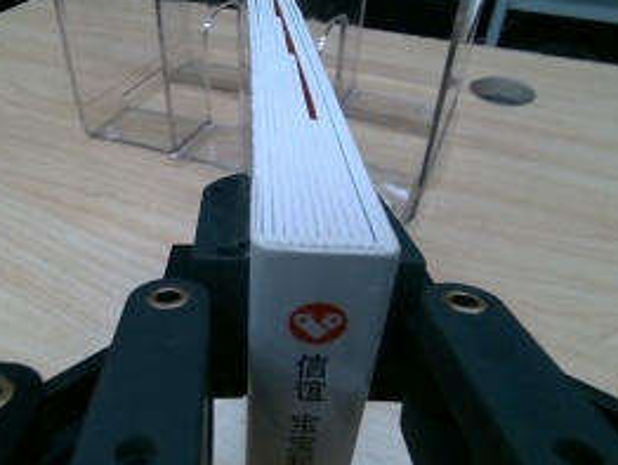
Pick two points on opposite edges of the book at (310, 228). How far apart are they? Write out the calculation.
Real size ≈ 1.9 cm
Endpoints: (252, 229), (391, 228)
Size in the image = √((391 − 252)² + (229 − 228)²) = 139 px
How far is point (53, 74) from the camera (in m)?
0.467
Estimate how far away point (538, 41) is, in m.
1.893
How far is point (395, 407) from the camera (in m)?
0.209
